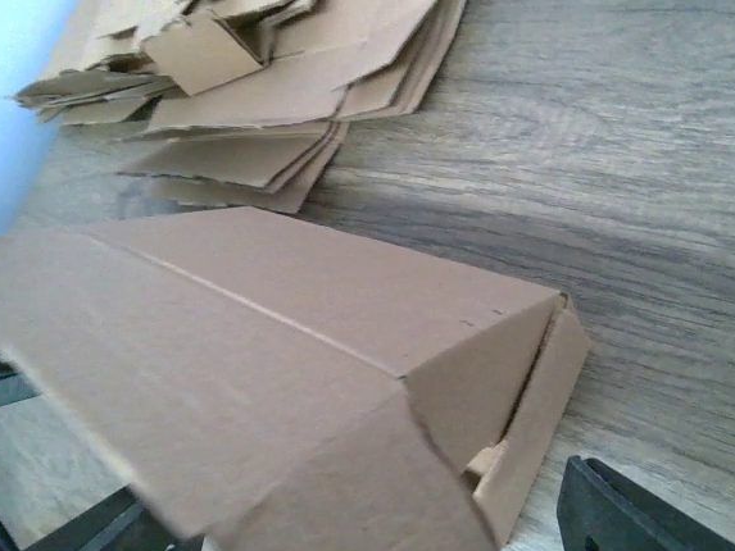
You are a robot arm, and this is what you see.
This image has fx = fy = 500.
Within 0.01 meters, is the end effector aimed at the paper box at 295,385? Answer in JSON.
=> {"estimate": false}
